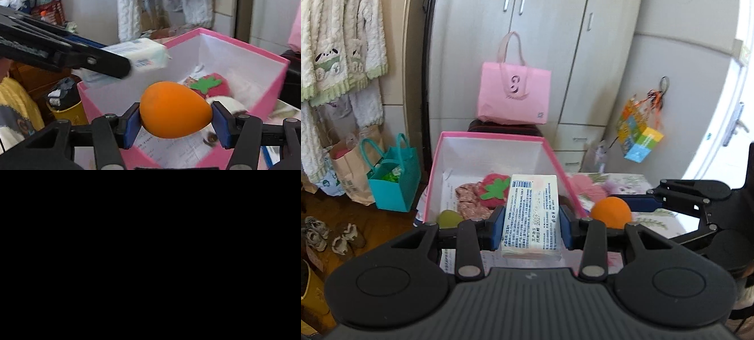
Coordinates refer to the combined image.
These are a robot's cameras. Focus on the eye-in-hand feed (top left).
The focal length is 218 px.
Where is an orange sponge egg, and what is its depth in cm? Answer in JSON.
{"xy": [175, 109], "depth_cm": 12.0}
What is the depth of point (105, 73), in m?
0.159
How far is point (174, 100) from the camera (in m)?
0.122
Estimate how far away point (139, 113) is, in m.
0.126
